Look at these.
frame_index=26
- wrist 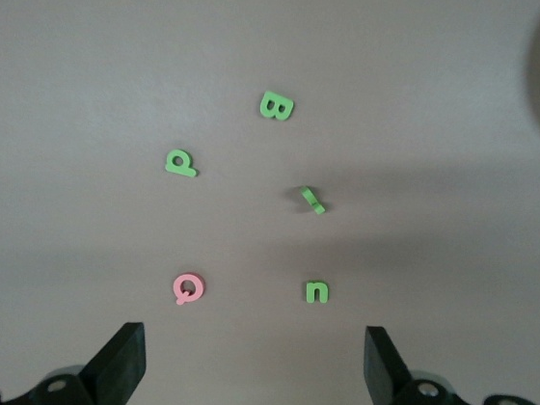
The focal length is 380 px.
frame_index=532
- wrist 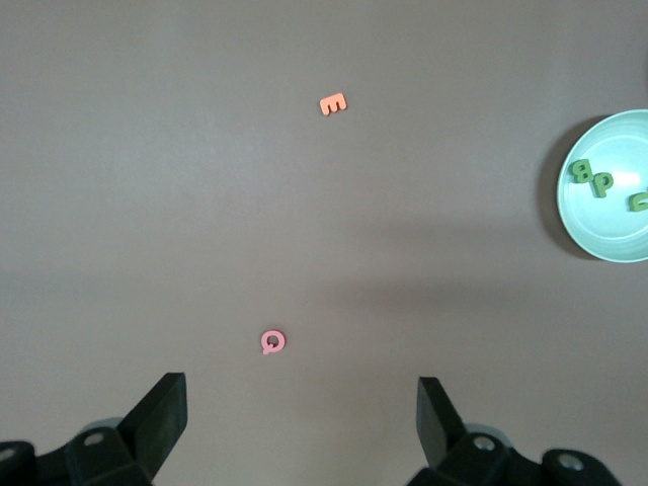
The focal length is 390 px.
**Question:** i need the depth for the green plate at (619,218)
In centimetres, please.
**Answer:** 53.3

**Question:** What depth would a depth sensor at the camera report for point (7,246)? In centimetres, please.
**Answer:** 53.4

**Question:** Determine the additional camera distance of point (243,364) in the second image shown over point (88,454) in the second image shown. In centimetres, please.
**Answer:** 46.3

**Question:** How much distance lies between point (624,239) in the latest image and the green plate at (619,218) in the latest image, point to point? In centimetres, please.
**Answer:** 3.0

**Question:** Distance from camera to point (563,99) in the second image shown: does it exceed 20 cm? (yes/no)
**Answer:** Yes

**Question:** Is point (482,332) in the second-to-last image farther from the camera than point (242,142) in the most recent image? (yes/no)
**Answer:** No

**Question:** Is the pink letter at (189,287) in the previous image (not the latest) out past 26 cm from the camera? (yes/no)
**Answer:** Yes

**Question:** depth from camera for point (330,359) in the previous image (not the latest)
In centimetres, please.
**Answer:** 42.8

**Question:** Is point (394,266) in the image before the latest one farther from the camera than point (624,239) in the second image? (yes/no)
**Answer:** No

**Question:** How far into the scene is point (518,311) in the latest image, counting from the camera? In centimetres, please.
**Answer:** 55.6

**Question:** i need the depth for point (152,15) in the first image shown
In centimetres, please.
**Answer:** 37.1

